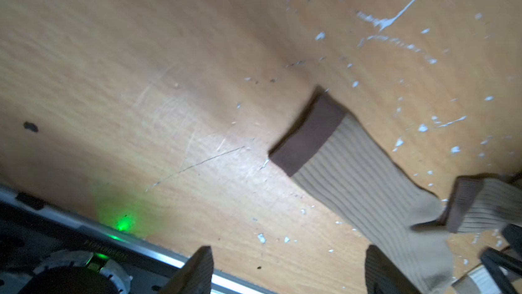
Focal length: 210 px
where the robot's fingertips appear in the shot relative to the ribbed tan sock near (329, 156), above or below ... below
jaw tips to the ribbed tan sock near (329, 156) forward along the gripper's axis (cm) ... 10
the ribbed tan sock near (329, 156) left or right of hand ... right
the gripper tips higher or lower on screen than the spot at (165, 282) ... higher
